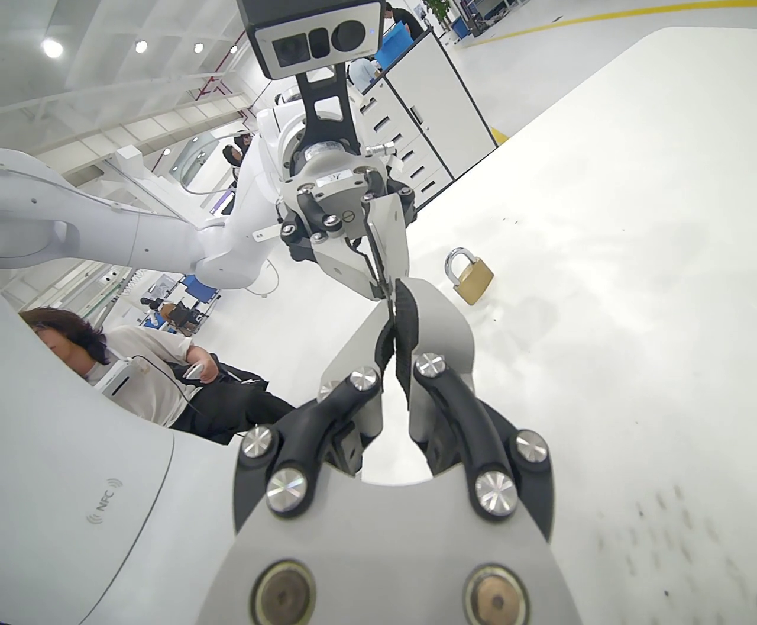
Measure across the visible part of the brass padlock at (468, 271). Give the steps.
True size ≈ 4.2 cm
Edge pixels: (453, 286), (481, 259)
Apparent size = √((481 − 453)² + (286 − 259)²) = 39 px
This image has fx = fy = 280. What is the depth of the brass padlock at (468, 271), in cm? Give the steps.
Distance = focal length × true size ÷ apparent size = 280 × 4.2 ÷ 39 = 30.2 cm
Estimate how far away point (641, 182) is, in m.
0.256
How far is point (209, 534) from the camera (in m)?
0.249
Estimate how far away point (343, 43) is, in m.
0.137
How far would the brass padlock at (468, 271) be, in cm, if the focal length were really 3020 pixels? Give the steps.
Distance = focal length × true size ÷ apparent size = 3020 × 4.2 ÷ 39 = 325.2 cm
